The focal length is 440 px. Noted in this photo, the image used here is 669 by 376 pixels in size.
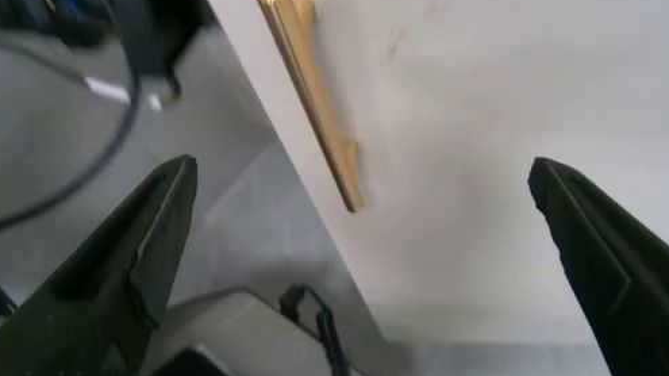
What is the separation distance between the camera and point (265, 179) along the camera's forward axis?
0.977 metres

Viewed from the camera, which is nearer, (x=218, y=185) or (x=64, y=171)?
(x=64, y=171)

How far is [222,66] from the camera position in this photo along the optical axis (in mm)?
823

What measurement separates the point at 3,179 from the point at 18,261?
155 mm

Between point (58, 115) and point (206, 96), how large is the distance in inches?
10.19

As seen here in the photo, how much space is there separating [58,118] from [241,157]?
1.252 feet

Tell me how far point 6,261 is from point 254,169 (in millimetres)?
480

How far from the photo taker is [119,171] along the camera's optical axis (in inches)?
30.48

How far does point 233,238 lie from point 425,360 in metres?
0.451

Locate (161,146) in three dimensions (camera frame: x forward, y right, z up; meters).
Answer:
(0.817, -0.321, 0.077)

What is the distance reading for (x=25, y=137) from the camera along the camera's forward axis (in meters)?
0.617

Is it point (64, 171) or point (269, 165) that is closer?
point (64, 171)

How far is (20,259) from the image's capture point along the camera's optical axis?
2.299 ft

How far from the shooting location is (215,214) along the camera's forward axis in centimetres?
97.0

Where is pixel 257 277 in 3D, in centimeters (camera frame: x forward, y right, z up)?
(87.2, -15.1, -17.6)

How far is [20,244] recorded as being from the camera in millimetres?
691

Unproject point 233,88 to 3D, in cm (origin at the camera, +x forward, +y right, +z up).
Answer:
(87.1, -20.1, 19.7)

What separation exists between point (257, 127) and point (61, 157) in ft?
1.279

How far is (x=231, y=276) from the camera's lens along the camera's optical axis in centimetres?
88.9

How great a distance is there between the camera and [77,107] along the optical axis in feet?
2.181

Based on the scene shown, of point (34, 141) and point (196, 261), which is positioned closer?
point (34, 141)
